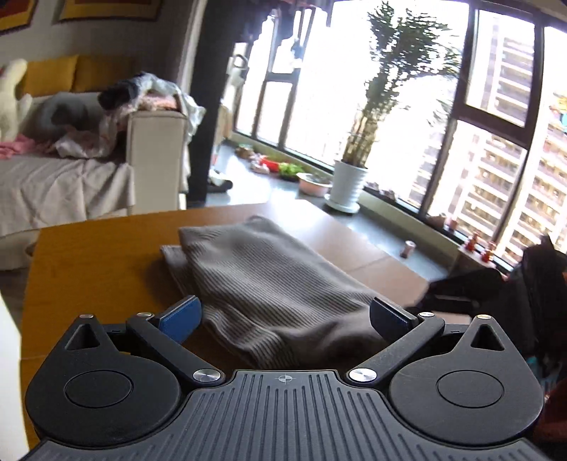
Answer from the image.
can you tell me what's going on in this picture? a robot gripper is over a wooden table with a crumpled grey piece of fabric on it, in a bright room with big windows, a tall plant and a sofa with clothes piled on it.
The potted plant near (349, 181) vs the striped knit garment near (269, 279): how much deeper into the scene is the first, in cm? Leave out the unit. 175.4
I need to know which of the wooden table near (99, 255) and pixel (246, 145) is farther from the camera. pixel (246, 145)
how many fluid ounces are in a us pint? 16 fluid ounces
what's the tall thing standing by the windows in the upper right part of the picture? a potted plant
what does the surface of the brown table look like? smooth, shiny wood
depth from camera for the sofa near (71, 177)
Give it in cm. Leave out the unit. 71.4
